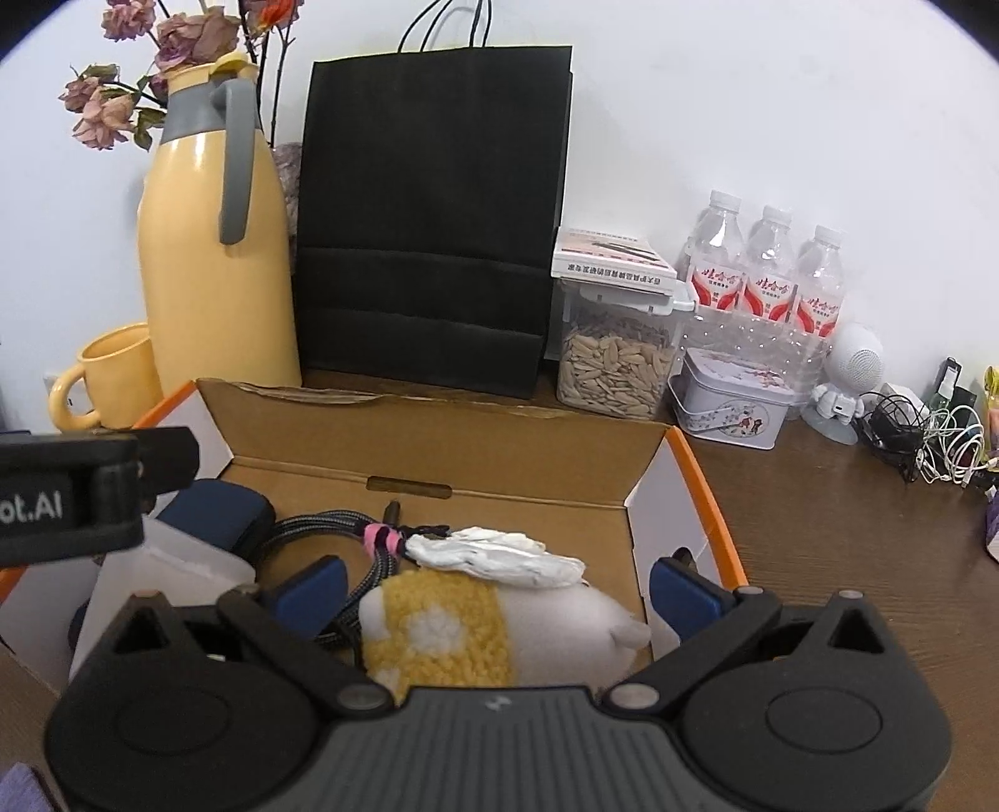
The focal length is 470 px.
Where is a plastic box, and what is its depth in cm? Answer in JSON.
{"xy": [619, 336], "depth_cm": 38.2}
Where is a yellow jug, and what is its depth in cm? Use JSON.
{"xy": [213, 227], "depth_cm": 26.4}
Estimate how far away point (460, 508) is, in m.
0.300
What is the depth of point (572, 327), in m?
0.391
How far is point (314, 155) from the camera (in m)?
0.354
